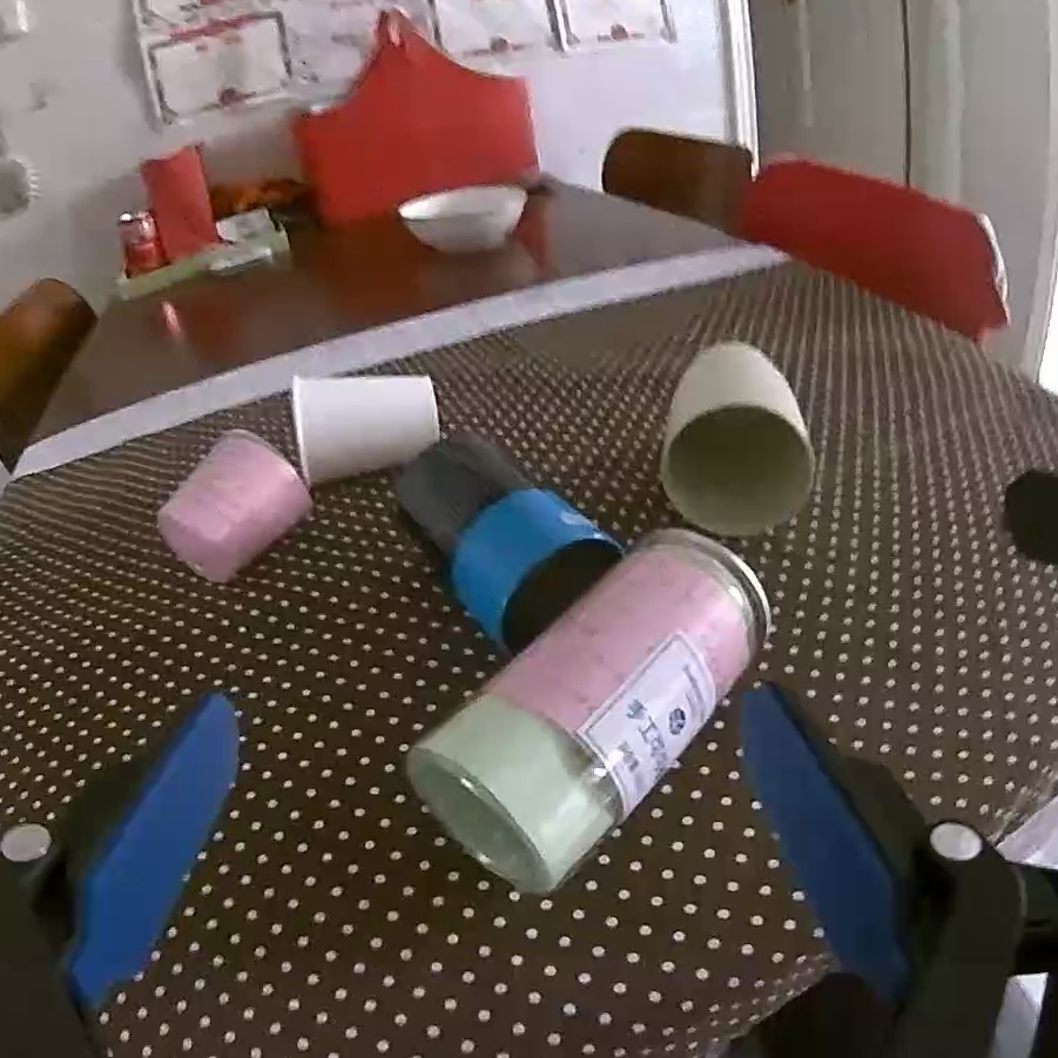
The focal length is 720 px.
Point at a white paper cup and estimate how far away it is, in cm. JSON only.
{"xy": [358, 426], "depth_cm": 44.3}
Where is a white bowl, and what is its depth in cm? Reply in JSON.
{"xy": [469, 220], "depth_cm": 87.4}
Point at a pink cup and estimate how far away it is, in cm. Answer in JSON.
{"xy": [247, 494], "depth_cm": 38.9}
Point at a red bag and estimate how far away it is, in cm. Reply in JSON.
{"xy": [423, 123], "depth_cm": 113.8}
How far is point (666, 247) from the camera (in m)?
0.818
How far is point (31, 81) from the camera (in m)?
1.002
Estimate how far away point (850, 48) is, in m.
1.837
